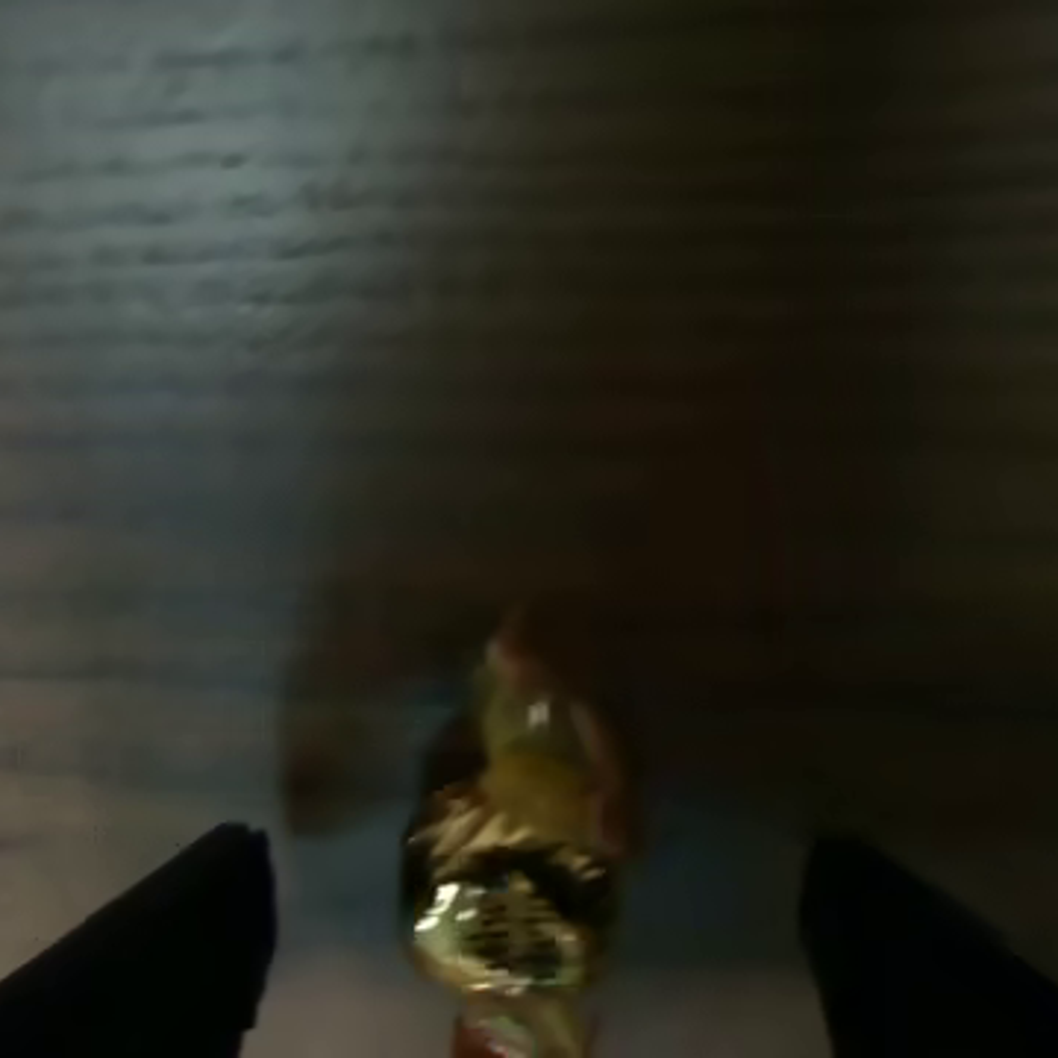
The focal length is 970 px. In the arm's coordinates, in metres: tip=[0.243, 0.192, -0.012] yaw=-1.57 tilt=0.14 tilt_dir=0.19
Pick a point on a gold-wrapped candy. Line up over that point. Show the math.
Gold-wrapped candy: at (509, 853)
Where the gripper would land: (553, 833)
Gap right in the image ≈ -0.004 m
Gap up in the image ≈ 0.001 m
Image right, in the arm's axes = (cos(yaw), sin(yaw)) = (cos(-1.57), sin(-1.57)) = (0.001, -1.000)
Image up, in the arm's axes = (-sin(yaw), cos(yaw)) = (1.000, 0.001)
Move = gap right · image right + gap up · image up = -0.004 · (0.001, -1.000) + 0.001 · (1.000, 0.001) = (0.001, 0.004) m
Goal = tip + move = (0.243, 0.192) + (0.001, 0.004) = (0.244, 0.196) m
Length of the move = √(0.001² + 0.004²) = 0.004 m
Lined up to begin with (within 0.02 m)? 0.004 < 0.02, so yes
